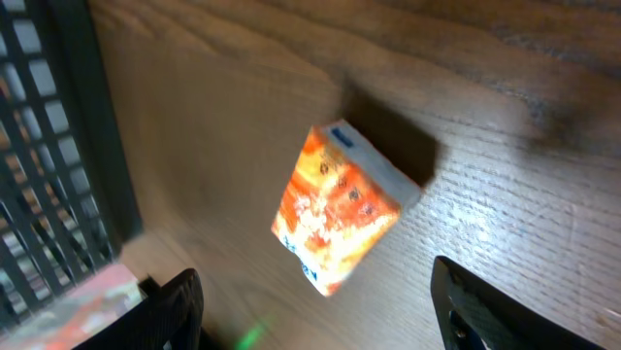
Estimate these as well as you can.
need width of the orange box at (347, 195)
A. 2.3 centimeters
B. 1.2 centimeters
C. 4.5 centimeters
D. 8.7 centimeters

C. 4.5 centimeters

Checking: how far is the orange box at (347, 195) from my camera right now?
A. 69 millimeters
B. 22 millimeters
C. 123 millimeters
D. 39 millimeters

C. 123 millimeters

